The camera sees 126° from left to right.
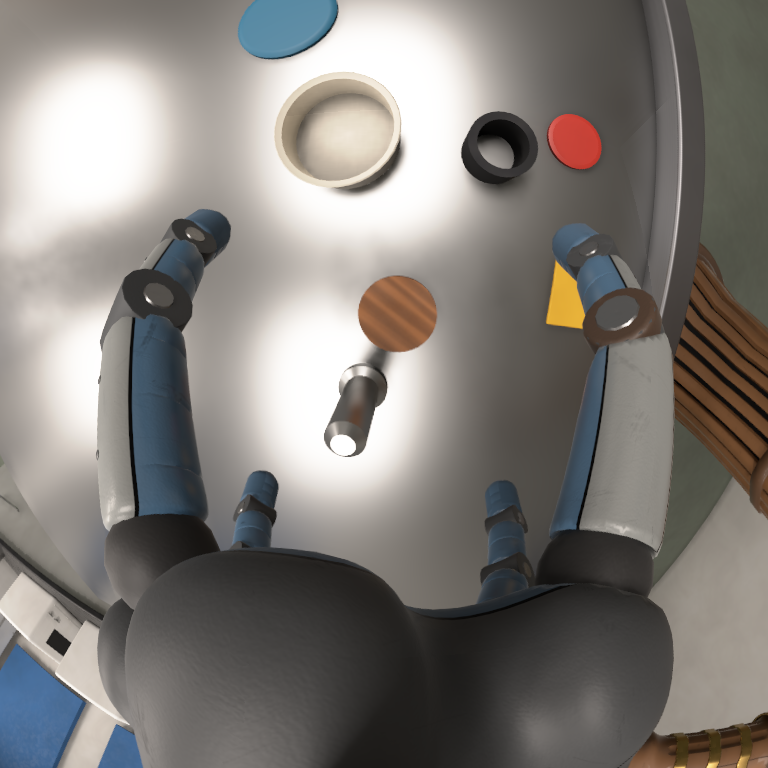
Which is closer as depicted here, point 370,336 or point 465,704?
point 465,704

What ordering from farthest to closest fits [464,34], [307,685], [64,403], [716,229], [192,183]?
1. [716,229]
2. [64,403]
3. [192,183]
4. [464,34]
5. [307,685]

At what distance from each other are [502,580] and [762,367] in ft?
3.087

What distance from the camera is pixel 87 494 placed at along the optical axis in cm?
56.7

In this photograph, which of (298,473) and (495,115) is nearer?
(495,115)

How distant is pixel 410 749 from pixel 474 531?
1.592 feet

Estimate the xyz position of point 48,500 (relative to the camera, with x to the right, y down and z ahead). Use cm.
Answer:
(-99.1, 34.4, 64.7)

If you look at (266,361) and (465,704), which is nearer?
(465,704)

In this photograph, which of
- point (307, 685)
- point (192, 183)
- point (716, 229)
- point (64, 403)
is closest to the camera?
point (307, 685)

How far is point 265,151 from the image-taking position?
27.0 centimetres

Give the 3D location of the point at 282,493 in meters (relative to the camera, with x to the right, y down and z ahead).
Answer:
(-0.142, 0.153, 0.457)

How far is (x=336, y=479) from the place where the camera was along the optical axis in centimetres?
43.3

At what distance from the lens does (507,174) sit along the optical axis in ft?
0.727

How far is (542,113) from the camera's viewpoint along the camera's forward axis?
0.229 m

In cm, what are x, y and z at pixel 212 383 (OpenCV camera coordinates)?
(-20.9, -0.1, 39.0)

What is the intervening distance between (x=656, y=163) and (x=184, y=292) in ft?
1.352

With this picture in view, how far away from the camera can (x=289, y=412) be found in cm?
39.5

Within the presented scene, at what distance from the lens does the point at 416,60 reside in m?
0.220

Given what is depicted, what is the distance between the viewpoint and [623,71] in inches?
7.34

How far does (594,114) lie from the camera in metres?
0.218

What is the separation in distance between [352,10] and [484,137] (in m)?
0.191

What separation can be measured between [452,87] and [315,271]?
0.730 ft

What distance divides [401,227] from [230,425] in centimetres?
31.2
